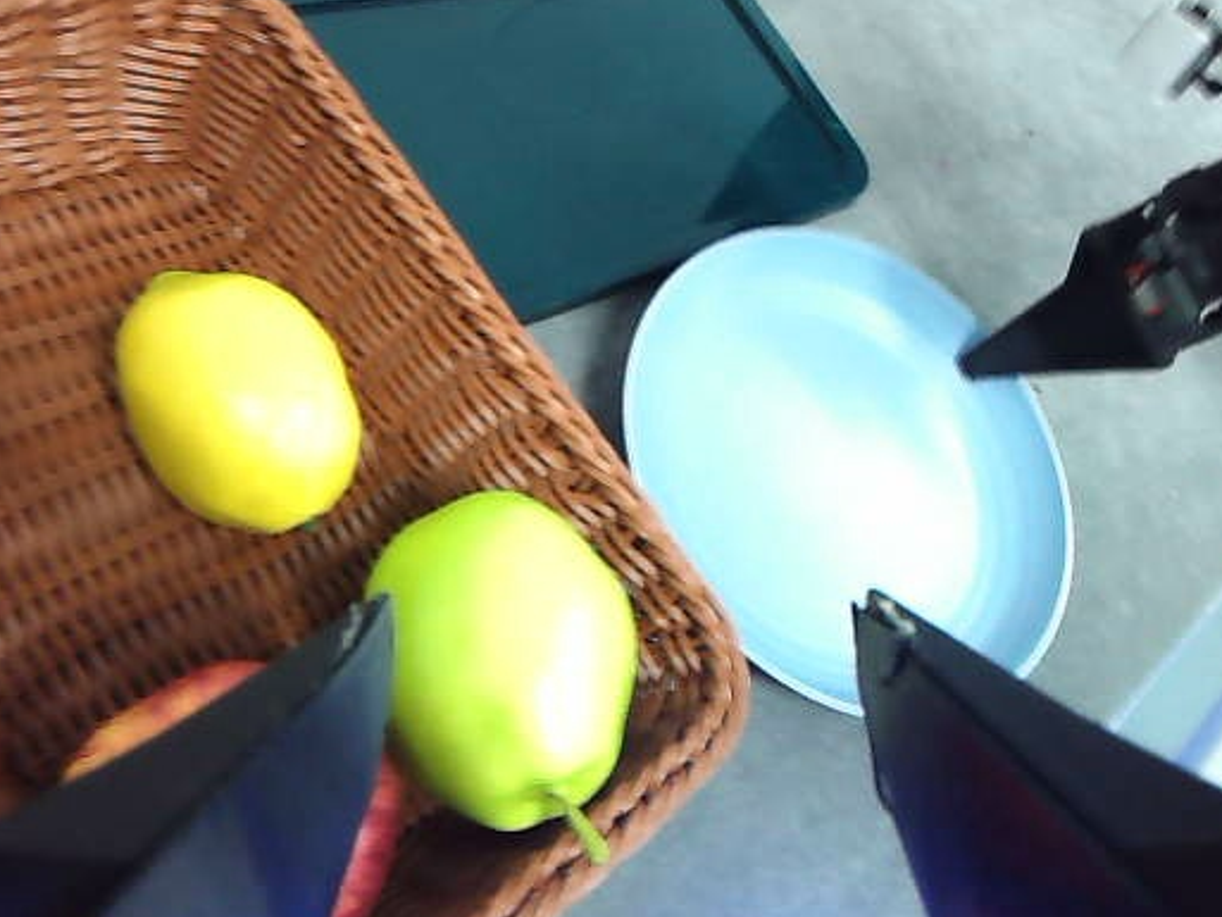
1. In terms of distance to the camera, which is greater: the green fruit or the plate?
the plate
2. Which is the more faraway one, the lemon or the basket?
the basket
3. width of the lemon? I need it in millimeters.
58 mm
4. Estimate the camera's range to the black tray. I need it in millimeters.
469 mm
